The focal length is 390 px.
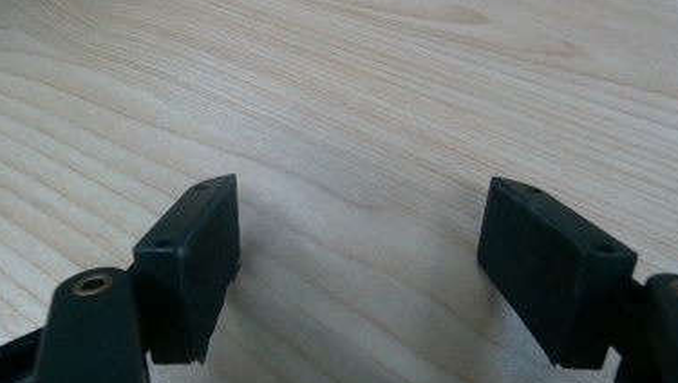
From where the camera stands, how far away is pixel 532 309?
0.241 feet

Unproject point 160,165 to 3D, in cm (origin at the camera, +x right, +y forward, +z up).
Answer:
(-5.5, 11.7, 0.8)

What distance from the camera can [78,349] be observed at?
0.148ft

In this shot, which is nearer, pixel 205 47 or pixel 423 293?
pixel 423 293

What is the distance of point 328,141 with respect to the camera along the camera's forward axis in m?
0.12

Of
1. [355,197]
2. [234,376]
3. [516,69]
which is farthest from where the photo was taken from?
[516,69]

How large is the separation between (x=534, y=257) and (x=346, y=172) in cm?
5.8

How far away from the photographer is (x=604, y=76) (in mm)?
139

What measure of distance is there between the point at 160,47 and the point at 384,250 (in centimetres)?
11.0

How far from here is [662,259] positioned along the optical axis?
0.11m

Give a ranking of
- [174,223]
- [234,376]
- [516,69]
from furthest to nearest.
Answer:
[516,69] → [234,376] → [174,223]

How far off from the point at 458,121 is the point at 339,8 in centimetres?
6.8

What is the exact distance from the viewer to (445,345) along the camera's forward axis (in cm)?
9.5

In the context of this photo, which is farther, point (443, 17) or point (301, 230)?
point (443, 17)

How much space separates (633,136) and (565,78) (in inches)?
1.12

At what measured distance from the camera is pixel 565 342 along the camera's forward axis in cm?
6.5

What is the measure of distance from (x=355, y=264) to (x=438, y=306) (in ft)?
0.08

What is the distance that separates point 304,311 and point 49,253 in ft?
0.23

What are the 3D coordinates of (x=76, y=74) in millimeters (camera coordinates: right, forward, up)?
(-93, 134, 41)

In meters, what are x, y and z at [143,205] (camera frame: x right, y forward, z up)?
(-0.056, 0.111, -0.004)

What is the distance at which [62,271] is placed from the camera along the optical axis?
0.10 meters

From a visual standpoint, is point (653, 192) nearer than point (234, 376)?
No

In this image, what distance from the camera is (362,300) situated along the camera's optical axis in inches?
3.93
